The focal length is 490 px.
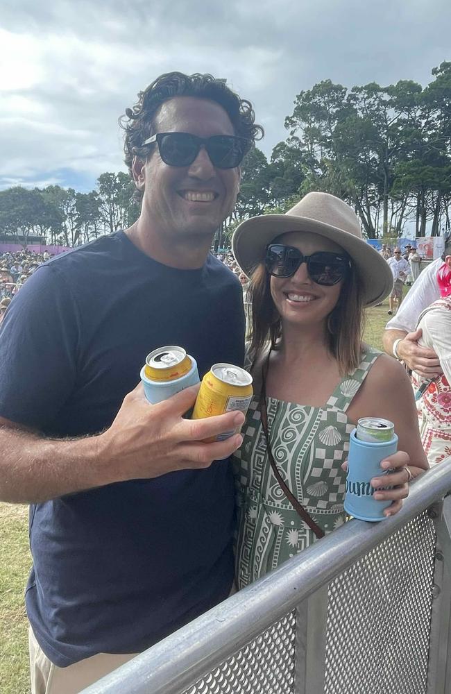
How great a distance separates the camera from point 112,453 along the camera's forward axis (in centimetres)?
109

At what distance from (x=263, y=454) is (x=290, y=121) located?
2673 inches

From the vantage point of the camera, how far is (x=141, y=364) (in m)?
1.55

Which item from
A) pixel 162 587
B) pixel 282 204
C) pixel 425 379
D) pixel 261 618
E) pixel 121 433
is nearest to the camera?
pixel 261 618

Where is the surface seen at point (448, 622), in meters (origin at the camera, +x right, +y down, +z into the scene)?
(0.71, 0.88, 1.57)

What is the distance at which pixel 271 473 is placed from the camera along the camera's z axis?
5.60 feet

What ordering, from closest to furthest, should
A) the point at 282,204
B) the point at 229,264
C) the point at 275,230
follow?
the point at 275,230, the point at 229,264, the point at 282,204

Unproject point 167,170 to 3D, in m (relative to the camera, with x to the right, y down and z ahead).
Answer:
(-0.20, -0.62, 1.73)

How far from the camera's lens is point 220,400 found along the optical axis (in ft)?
3.25

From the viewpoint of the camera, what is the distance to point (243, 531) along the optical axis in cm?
180

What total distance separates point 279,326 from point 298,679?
1302 mm

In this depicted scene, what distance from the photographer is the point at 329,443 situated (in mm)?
1630

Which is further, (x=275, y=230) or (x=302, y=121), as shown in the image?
(x=302, y=121)

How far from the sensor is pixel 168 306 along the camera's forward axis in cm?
165

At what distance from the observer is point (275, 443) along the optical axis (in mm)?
1706

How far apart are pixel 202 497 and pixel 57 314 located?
75cm

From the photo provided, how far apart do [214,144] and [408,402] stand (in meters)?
1.13

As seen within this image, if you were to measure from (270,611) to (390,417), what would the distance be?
3.03ft

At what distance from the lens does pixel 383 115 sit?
179 ft

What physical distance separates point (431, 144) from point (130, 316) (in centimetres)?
5763

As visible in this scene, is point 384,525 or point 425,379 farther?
point 425,379

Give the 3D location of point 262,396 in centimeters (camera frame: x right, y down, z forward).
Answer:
(14, 18, 181)

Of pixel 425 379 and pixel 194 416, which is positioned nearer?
pixel 194 416
